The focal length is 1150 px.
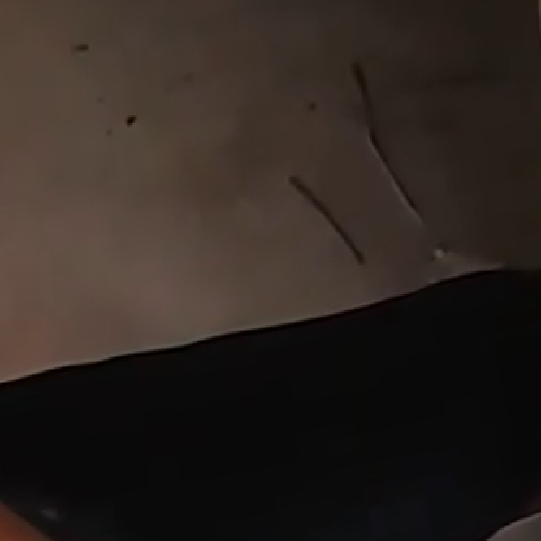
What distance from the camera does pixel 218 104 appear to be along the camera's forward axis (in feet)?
3.532

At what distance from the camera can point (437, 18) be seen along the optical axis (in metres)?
1.063

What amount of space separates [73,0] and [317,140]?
0.840 ft

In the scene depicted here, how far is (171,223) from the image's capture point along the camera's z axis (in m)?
1.067

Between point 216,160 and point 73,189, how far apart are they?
0.428ft

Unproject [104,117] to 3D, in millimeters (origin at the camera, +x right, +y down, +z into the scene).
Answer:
(-148, -137, 1081)

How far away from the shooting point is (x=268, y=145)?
1068 mm

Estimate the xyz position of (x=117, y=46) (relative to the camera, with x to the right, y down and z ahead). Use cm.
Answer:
(-13.7, -20.3, 109.2)

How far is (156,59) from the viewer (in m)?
1.084

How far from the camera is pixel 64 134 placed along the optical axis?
1077mm

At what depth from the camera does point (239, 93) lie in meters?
1.079

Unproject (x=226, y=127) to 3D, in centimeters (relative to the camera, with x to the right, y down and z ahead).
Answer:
(-3.9, -12.9, 107.3)

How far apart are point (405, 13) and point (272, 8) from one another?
0.124 m

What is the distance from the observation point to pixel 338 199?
3.476 ft

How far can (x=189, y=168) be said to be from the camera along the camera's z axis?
1.073 m
